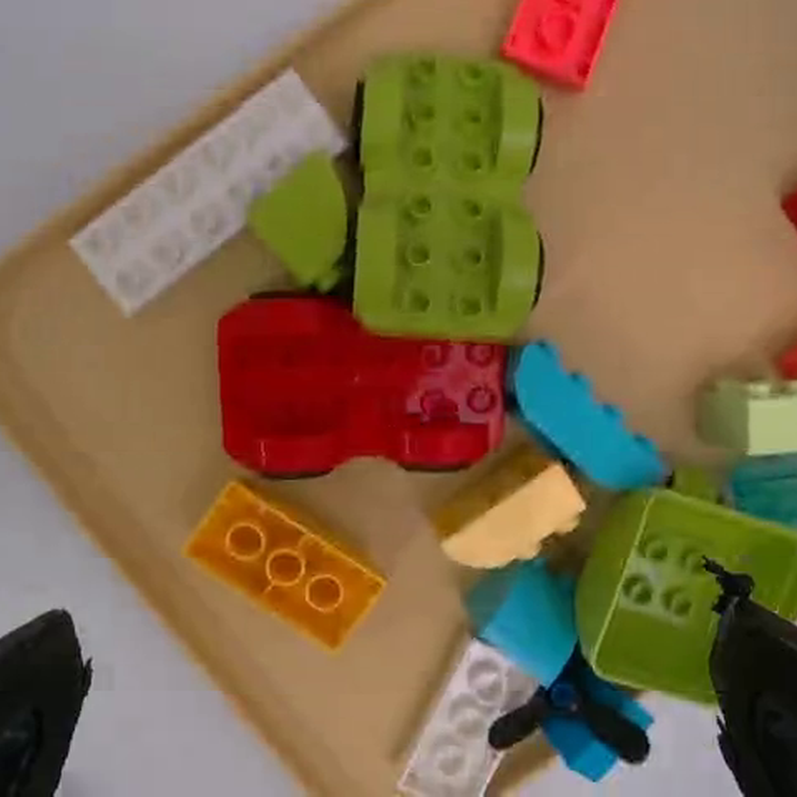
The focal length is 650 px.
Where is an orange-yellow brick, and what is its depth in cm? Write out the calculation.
Pixel: (284, 563)
Opposite edges: (209, 510), (366, 613)
Size in pixels = sqrt((366 - 209)**2 + (613 - 510)**2) = 188 px
Physical size ~ 6.4 cm
Depth = focal length * physical size / size in pixels = 650 * 6.4 / 188 = 22.1 cm
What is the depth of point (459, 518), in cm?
22.4
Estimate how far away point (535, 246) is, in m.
0.199
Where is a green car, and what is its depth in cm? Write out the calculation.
Pixel: (447, 191)
Opposite edges: (445, 337), (454, 57)
Size in pixels = sqrt((454 - 445)**2 + (337 - 57)**2) = 280 px
Physical size ~ 9.3 cm
Depth = focal length * physical size / size in pixels = 650 * 9.3 / 280 = 21.6 cm
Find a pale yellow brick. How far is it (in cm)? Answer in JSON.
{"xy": [508, 508], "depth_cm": 21.5}
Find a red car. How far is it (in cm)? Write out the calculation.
Pixel: (288, 384)
Opposite edges: (220, 386), (505, 386)
Size in pixels = 505 - 220 = 285 px
Physical size ~ 9.5 cm
Depth = focal length * physical size / size in pixels = 650 * 9.5 / 285 = 21.7 cm
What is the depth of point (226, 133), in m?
0.219
